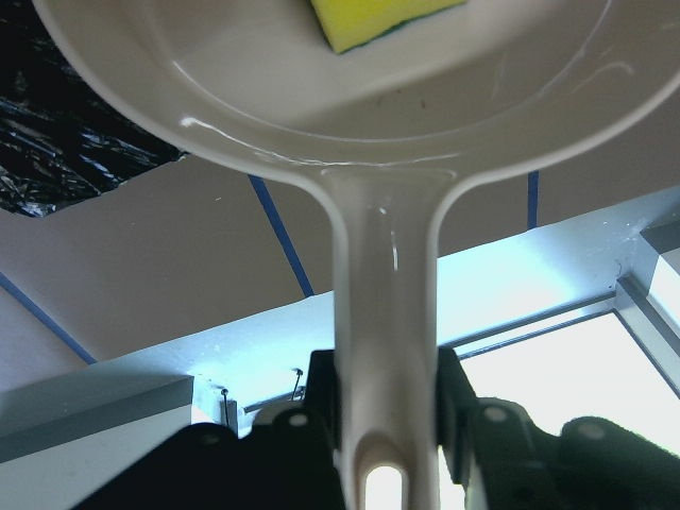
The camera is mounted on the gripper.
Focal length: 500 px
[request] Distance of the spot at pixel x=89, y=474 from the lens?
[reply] It's roughly 1580 mm from the lens.
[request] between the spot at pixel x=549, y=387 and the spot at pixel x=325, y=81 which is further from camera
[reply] The spot at pixel x=549, y=387, it's more distant.
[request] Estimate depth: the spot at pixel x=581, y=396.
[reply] About 1819 mm from the camera.
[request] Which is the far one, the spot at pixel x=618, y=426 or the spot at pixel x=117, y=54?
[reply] It would be the spot at pixel x=117, y=54.
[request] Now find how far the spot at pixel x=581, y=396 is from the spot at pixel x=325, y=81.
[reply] Around 1935 mm.
